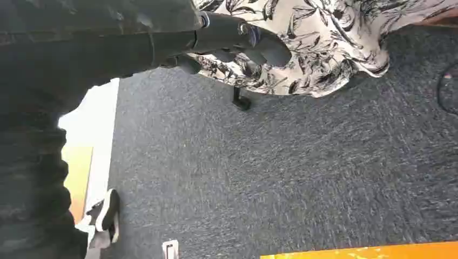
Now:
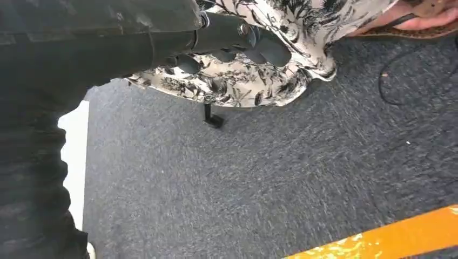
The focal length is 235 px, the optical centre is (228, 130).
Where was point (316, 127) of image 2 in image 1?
[352, 125]
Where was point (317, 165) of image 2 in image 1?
[347, 166]
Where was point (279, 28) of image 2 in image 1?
[332, 12]
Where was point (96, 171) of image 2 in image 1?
[123, 135]
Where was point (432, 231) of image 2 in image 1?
out of view
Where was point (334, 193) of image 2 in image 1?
[361, 199]
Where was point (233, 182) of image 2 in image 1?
[254, 168]
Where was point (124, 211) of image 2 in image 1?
[145, 177]
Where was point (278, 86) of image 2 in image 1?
[318, 76]
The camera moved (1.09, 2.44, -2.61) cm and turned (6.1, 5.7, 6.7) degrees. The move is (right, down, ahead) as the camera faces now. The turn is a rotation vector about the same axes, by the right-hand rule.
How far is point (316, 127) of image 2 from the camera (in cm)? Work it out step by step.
In image 1: (352, 125)
Lens distortion: small
With the camera's turn undone = (352, 125) rotated by (-6.1, -5.7, -6.7) degrees = (324, 137)
Shift in y = 137 − 127 = 10 px
Pixels from centre = 137 − 130 = 7 px
Depth = (focal length × move down − pixels from centre × move ahead) ÷ shift = (235 × 2.44 − 7 × (-2.61)) ÷ 10 = (573.4 − (-18.27)) ÷ 10 = 591.67 ÷ 10 = 59.2 cm
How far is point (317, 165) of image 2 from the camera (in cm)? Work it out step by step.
In image 1: (347, 166)
Lens distortion: small
With the camera's turn undone = (347, 166) rotated by (-6.1, -5.7, -6.7) degrees = (326, 177)
Shift in y = 177 − 165 = 12 px
Pixels from centre = 177 − 130 = 47 px
Depth = (focal length × move down − pixels from centre × move ahead) ÷ shift = (235 × 2.44 − 47 × (-2.61)) ÷ 12 = (573.4 − (-122.67)) ÷ 12 = 696.07 ÷ 12 = 58.0 cm
